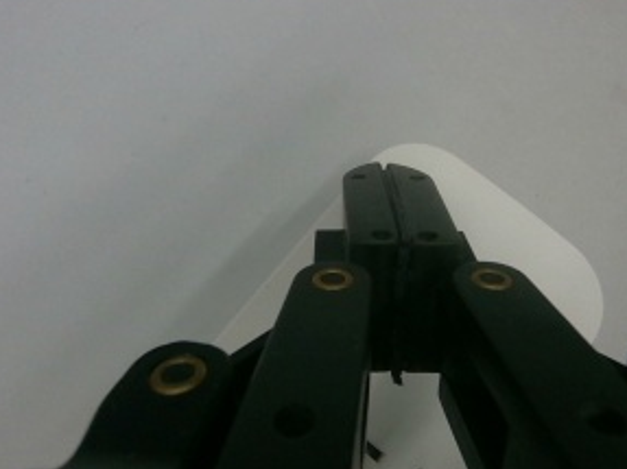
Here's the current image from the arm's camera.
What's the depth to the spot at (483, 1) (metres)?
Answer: around 0.169 m
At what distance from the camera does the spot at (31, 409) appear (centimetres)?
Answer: around 13.1 cm
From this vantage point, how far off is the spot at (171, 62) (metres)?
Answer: around 0.160 m
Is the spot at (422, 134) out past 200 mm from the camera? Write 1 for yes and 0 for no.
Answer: 0
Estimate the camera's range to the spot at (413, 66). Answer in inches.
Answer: around 6.3 in
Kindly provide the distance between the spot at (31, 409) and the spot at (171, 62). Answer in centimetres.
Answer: around 11.1 cm
